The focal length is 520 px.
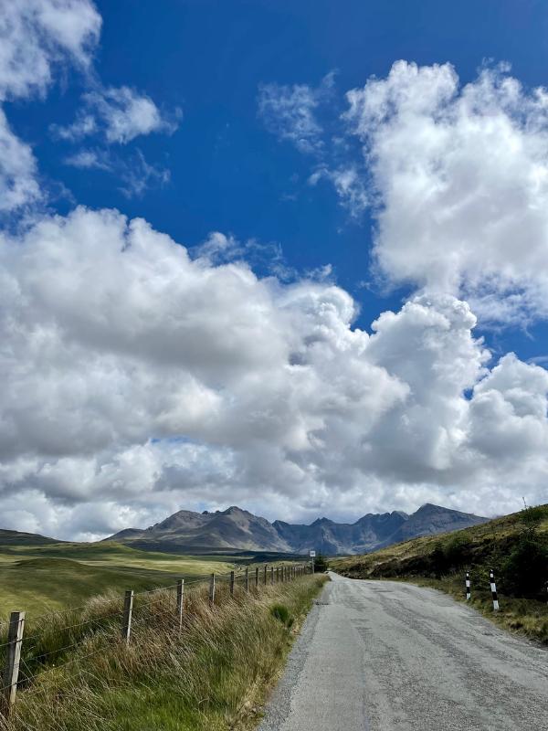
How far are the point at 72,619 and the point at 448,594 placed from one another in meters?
22.3

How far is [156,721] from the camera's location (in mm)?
6059

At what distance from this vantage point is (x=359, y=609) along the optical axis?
71.3 feet

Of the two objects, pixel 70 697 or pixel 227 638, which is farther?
pixel 227 638

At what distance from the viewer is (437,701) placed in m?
8.03

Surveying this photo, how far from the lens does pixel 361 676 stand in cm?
974

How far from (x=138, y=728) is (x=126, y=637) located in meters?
4.77

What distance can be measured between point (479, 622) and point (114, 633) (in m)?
12.3

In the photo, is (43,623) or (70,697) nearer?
(70,697)

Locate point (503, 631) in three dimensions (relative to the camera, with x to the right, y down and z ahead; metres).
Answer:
(6.87, 7.96, 15.41)

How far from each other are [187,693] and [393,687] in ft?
12.5

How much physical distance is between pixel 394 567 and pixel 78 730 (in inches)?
2322

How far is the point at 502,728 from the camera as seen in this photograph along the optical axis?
22.1ft

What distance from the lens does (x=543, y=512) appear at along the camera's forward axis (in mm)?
51031

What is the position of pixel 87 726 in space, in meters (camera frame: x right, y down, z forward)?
(-2.18, 4.22, 6.02)

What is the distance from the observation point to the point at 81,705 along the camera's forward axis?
6.85 meters

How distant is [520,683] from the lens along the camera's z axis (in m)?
9.11

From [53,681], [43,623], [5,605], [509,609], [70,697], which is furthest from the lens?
[5,605]

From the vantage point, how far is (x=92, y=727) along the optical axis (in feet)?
19.9

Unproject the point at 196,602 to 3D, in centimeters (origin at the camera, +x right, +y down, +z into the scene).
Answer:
(-215, 659, 1432)

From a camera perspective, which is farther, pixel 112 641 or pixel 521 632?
pixel 521 632

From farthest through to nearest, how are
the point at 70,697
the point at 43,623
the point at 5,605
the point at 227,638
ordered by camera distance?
the point at 5,605 > the point at 43,623 > the point at 227,638 > the point at 70,697

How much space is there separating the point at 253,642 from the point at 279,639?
2.17 meters
